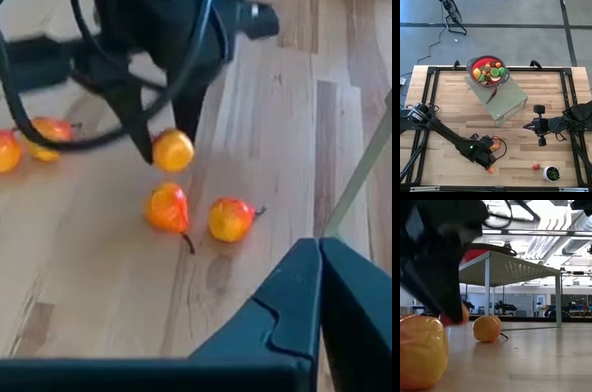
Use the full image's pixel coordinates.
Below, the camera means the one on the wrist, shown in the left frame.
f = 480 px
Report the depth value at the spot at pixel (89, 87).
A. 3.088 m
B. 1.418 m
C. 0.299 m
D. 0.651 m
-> C. 0.299 m
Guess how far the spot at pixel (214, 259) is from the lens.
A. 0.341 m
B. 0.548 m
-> A. 0.341 m
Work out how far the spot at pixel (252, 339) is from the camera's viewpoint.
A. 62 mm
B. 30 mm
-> A. 62 mm
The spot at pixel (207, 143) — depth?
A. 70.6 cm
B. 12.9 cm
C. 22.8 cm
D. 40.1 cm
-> D. 40.1 cm
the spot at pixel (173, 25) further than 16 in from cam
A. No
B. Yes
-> A. No
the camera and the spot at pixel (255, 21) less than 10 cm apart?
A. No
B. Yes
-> A. No
